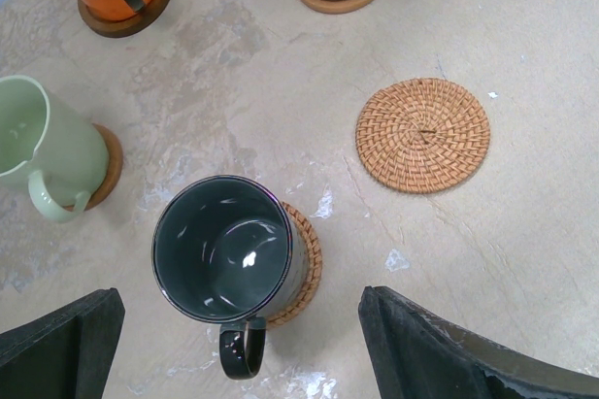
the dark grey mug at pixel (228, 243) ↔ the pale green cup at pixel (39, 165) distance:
15 centimeters
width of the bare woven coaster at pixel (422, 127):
10 centimeters
